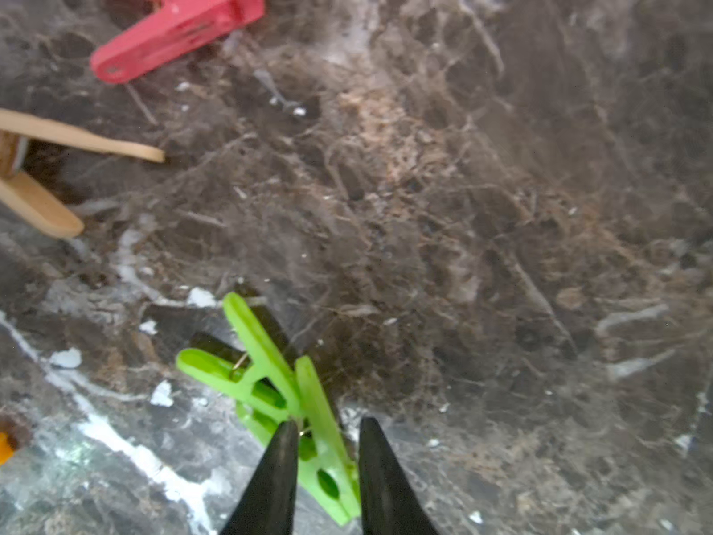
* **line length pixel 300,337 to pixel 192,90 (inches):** 3.5
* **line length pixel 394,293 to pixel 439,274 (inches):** 0.6
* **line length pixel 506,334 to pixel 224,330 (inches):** 4.0
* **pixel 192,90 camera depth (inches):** 3.8
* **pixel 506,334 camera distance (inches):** 4.4
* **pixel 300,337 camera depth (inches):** 4.3
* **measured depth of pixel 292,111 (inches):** 3.9
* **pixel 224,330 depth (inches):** 4.2
